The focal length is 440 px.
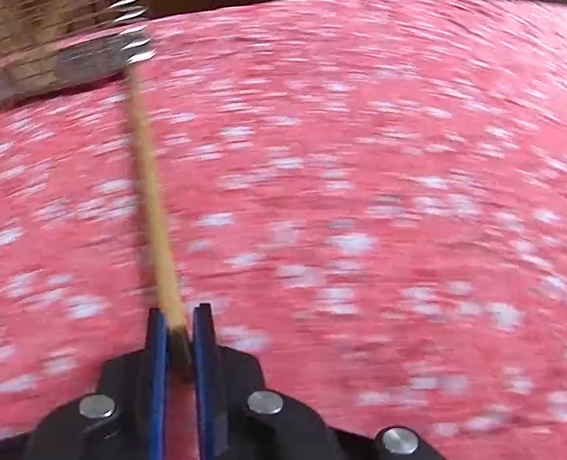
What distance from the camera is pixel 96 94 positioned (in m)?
0.265

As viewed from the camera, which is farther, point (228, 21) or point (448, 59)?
point (228, 21)

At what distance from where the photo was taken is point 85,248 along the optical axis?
0.520 ft

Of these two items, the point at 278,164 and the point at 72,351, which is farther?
the point at 278,164

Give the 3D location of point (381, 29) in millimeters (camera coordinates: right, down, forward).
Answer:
(92, -168, 342)

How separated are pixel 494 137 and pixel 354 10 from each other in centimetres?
24.0

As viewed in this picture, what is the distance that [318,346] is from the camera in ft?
0.423

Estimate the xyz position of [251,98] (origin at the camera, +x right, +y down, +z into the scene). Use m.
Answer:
(-0.017, -0.076, 0.246)

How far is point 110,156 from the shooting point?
0.675 feet

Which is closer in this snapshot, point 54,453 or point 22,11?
point 54,453

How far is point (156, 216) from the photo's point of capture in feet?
0.557

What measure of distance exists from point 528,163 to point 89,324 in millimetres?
212

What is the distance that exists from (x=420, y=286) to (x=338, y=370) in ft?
0.144

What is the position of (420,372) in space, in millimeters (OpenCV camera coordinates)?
(43, 42, 122)

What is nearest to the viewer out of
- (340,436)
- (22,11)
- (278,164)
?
(340,436)

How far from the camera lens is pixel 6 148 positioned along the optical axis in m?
0.220

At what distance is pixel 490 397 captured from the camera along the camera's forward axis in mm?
115

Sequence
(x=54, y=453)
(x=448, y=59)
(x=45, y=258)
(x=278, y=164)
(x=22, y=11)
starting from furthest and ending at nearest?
(x=448, y=59)
(x=22, y=11)
(x=278, y=164)
(x=45, y=258)
(x=54, y=453)

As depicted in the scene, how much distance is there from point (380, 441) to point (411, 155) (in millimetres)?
154

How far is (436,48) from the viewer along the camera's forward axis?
312mm

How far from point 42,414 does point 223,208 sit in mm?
104

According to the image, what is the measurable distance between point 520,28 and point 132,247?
441mm

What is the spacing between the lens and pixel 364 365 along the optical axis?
0.407 ft
